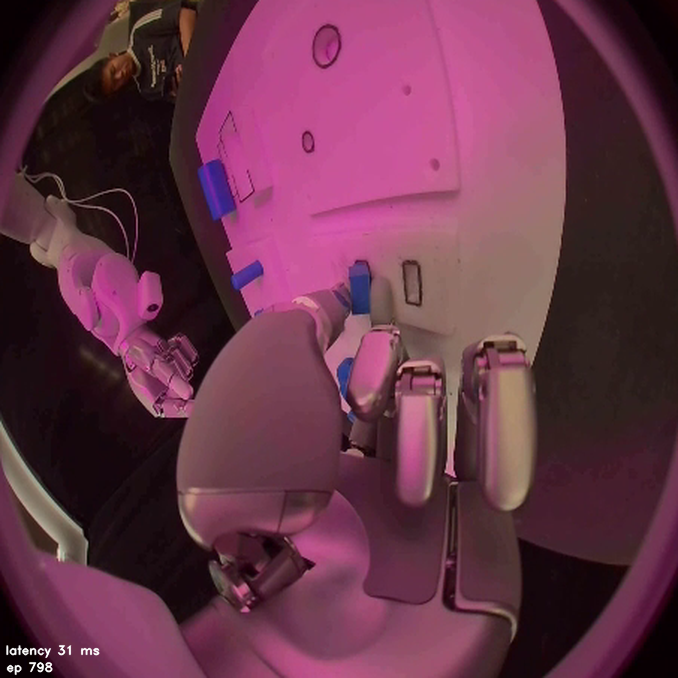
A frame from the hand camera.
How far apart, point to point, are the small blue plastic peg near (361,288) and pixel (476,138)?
roughly 3.6 in
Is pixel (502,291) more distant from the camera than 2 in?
Yes
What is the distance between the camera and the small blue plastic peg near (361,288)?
Depth: 5.0 in.
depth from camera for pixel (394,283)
It's about 4.9 in away.
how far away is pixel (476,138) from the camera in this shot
Around 2.3 in.
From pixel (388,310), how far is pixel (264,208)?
They're about 6.0 in apart.
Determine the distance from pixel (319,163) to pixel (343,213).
Around 1.2 in.
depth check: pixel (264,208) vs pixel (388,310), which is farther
Pixel (264,208) is farther.
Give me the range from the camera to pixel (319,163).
Somewhere near 4.4 in.
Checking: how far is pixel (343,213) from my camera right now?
Looks like 5.1 in.
